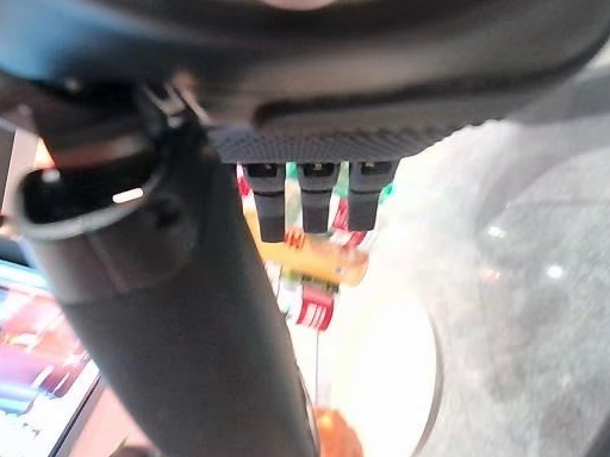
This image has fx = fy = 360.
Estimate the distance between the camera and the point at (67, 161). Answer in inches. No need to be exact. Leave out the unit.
2

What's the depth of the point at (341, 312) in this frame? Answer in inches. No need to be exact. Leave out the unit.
21

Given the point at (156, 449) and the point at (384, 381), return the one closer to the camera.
point at (156, 449)

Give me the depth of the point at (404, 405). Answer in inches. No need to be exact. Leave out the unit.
12

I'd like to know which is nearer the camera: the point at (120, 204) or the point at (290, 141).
point at (120, 204)

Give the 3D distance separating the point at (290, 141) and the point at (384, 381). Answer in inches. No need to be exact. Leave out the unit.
14

